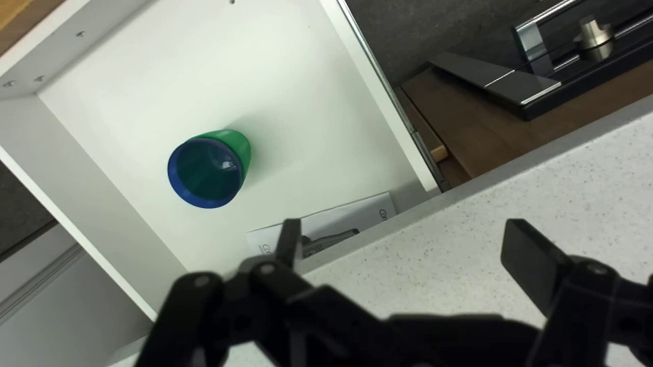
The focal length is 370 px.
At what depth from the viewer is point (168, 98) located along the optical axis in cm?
46.7

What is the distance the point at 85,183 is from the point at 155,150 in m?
0.096

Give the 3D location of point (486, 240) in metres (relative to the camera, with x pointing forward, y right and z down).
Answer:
(0.324, 0.137, 0.048)

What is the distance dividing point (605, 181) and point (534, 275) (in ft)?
0.719

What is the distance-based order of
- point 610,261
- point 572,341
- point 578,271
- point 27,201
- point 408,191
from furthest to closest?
point 27,201, point 408,191, point 610,261, point 578,271, point 572,341

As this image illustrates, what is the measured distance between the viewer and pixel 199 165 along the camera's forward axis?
0.445 metres

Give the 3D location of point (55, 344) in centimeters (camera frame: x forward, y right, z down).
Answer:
(48.2, -35.1, 20.6)

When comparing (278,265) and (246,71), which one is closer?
(278,265)

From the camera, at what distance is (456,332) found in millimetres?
91

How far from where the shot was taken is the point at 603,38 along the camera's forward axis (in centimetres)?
42.0

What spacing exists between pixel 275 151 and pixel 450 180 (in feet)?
0.712

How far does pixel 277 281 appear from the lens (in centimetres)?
10.9

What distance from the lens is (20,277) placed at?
47.9 centimetres

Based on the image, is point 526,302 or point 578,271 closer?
point 578,271

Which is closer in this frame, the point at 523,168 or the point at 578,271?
the point at 578,271

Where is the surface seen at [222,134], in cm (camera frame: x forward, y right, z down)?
(42.3, -12.0, -5.7)

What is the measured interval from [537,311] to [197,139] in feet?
1.208

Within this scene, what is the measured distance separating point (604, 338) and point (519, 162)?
0.857ft

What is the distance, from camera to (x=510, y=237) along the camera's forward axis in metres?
0.152

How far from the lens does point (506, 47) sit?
62.2 centimetres

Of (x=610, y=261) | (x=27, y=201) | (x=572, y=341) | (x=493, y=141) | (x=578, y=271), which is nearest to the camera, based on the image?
(x=572, y=341)

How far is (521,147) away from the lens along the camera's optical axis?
387mm

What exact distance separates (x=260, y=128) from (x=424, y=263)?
25.8 centimetres
